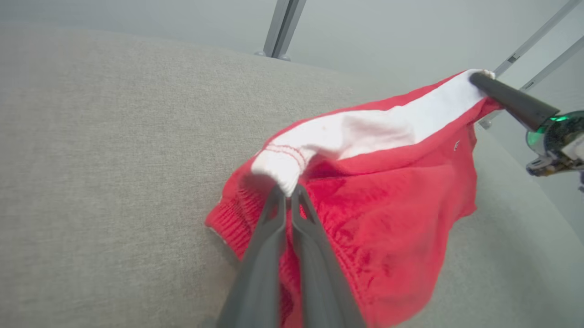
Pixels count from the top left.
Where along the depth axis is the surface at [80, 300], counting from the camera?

97mm

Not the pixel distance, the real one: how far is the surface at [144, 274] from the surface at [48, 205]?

64mm

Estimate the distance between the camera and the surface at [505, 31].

774mm

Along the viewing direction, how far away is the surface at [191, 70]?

228mm

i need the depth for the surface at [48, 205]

112mm

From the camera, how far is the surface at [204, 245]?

130mm

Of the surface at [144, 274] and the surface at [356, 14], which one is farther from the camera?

the surface at [356, 14]

